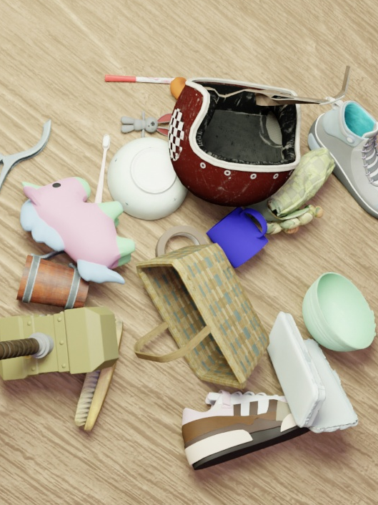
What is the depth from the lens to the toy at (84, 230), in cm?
111.7
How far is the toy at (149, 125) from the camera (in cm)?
121.8
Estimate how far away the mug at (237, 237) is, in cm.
118.6
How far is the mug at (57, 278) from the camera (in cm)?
113.6
